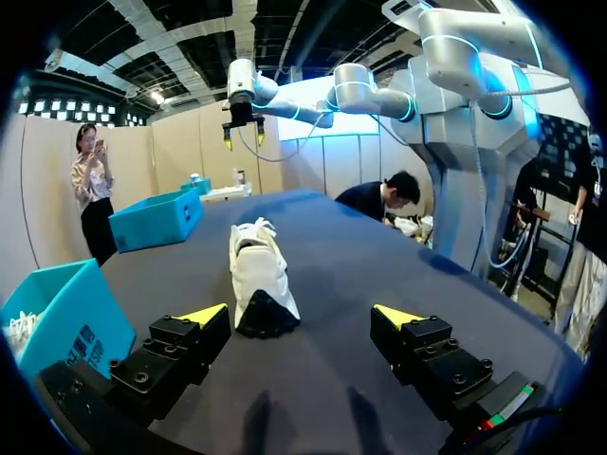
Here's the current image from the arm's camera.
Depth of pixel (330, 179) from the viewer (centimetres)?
244.8 centimetres
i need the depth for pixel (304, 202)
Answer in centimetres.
97.2 centimetres
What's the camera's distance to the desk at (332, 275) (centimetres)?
37.4 centimetres
